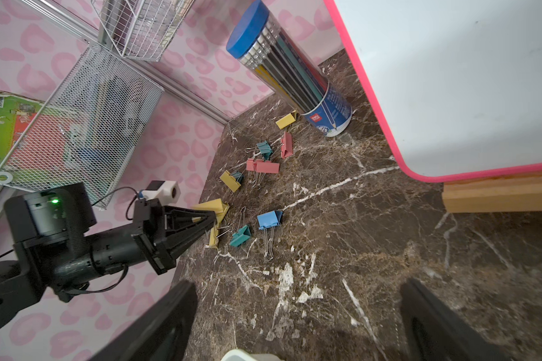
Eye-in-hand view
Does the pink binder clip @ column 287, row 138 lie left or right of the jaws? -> Easy: left.
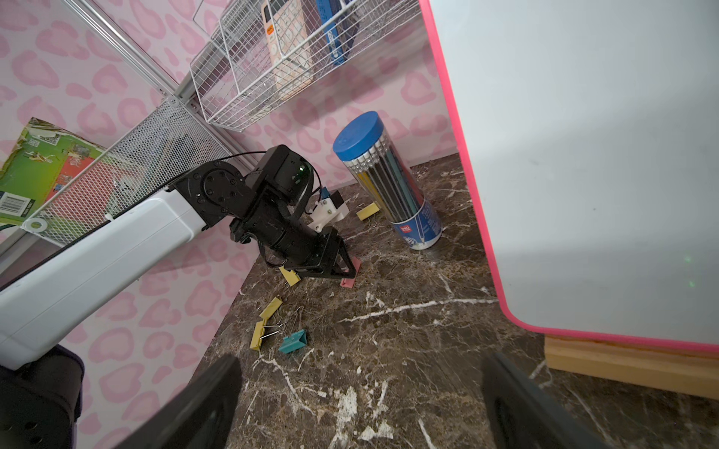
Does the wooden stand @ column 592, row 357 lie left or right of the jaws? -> Easy: right.
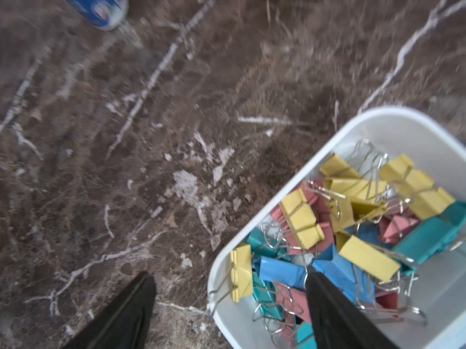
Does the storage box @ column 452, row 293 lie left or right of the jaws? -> Easy: right.
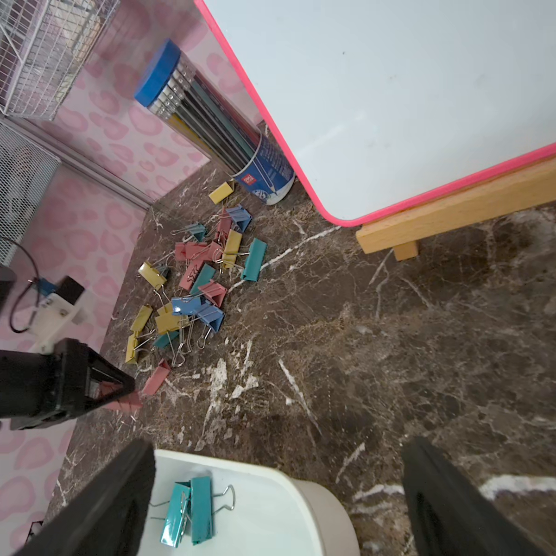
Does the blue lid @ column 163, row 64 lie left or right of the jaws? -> Easy: left.
